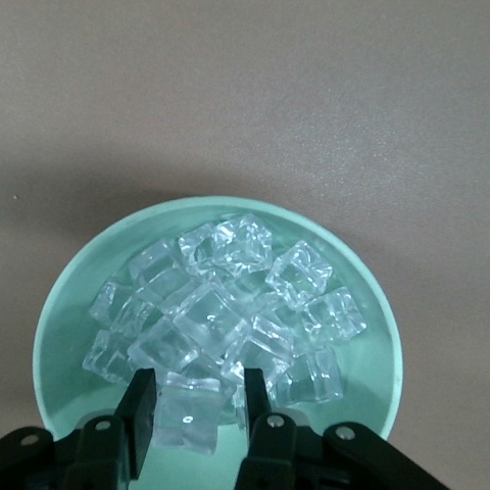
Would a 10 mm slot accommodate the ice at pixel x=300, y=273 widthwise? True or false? false
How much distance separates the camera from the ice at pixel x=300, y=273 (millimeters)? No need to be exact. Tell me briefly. I'd say 152 mm.
